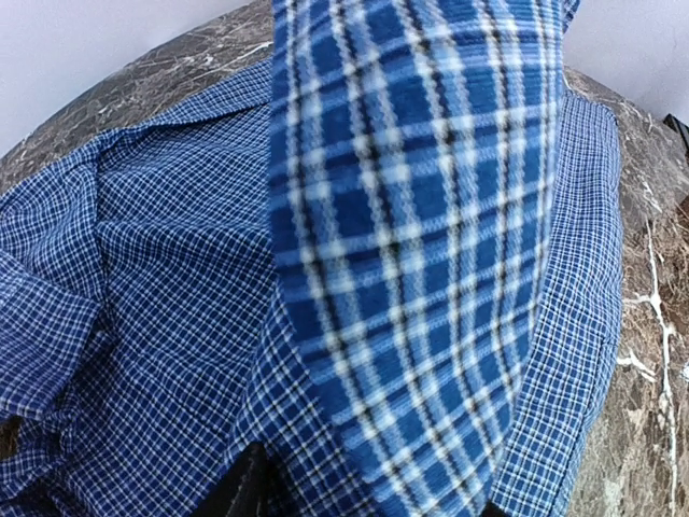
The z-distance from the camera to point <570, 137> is 30 cm.
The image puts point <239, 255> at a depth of 19 cm.
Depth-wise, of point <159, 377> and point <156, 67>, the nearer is point <159, 377>.
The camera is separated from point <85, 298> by 17 cm.
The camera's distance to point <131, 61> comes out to 35 cm.
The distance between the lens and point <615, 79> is 45 cm.
